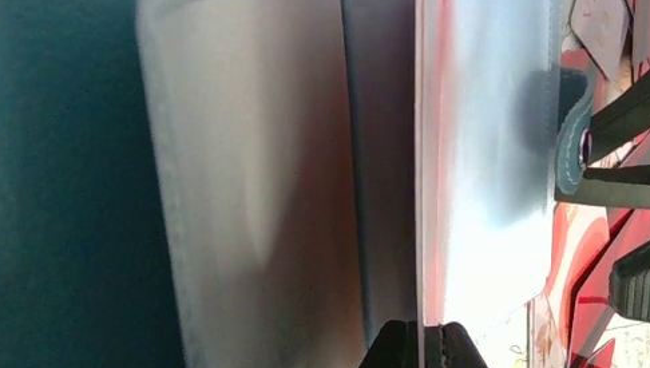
- the point at (281, 8) distance from lens: 87 mm.
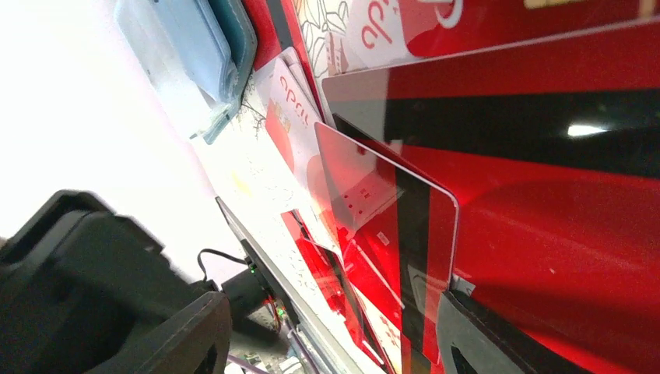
- the point at (373, 227) distance from lens: 110 mm.
